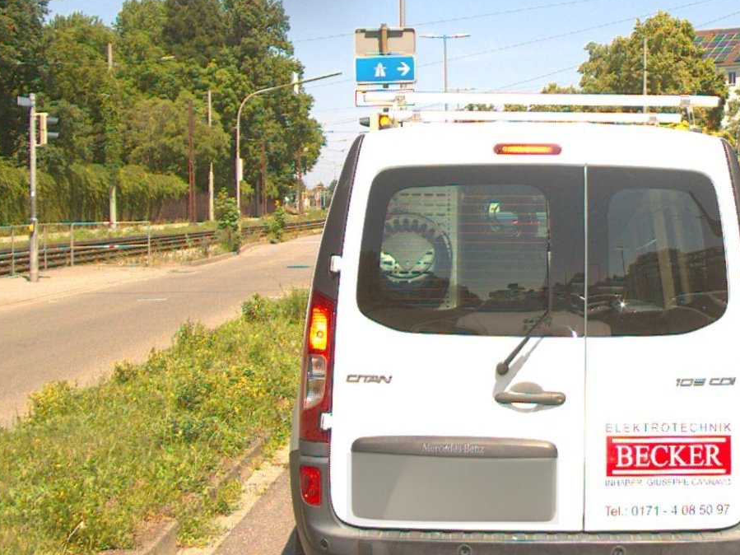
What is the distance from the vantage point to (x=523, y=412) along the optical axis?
173 inches

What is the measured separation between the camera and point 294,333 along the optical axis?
12.9m

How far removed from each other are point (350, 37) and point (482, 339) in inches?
886

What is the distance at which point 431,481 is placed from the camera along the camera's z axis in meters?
4.30

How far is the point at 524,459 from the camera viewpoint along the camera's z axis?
14.4 ft

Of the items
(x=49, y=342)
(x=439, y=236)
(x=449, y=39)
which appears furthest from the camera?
(x=449, y=39)

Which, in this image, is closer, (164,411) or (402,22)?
(164,411)

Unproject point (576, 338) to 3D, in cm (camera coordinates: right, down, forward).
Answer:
(68, 19, 433)

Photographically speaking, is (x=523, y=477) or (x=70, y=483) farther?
(x=70, y=483)

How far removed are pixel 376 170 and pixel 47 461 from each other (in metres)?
3.39

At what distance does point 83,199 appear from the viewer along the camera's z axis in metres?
75.0

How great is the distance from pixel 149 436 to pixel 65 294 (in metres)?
17.3

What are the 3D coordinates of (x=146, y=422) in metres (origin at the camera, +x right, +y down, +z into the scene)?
(-1.30, 0.80, 8.06)

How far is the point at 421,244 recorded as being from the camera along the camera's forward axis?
482 cm

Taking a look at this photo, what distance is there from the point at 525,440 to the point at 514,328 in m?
0.35

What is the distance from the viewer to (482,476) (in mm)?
4335

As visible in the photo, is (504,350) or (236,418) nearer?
(504,350)

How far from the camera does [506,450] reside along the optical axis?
4.40 metres

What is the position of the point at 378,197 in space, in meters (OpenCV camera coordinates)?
(0.03, -0.26, 4.49)

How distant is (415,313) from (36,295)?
66.5 feet

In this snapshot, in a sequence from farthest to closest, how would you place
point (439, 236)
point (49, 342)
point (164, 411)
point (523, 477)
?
point (49, 342), point (164, 411), point (439, 236), point (523, 477)

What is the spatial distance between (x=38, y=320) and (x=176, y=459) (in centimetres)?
1250

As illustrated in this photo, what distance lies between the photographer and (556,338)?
14.2 feet
